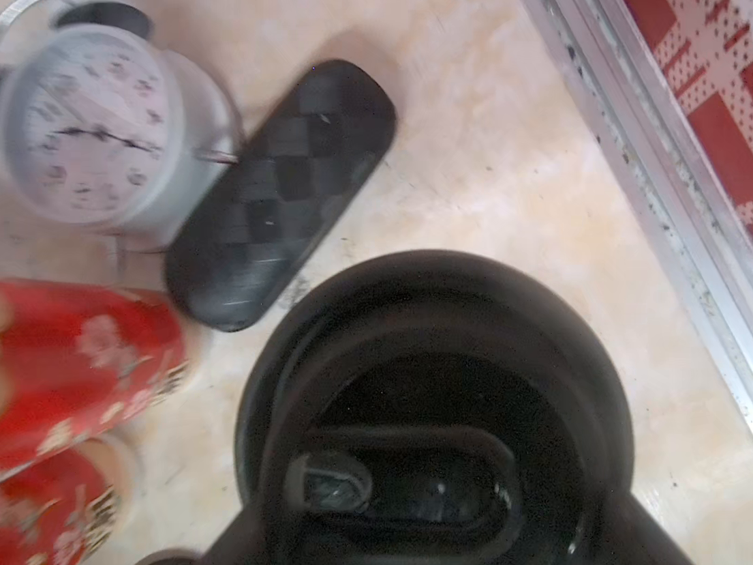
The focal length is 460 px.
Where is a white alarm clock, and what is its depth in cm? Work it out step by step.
Pixel: (108, 123)
Edges: (25, 203), (152, 43)
Size in pixels = √((152 - 25)² + (203 - 43)²) = 204 px
Real size ≈ 10.3 cm
Distance = focal length × real size / size in pixels = 460 × 10.3 / 204 = 23.2 cm
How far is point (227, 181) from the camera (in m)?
0.247
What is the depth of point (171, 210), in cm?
25.4
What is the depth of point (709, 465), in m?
0.256
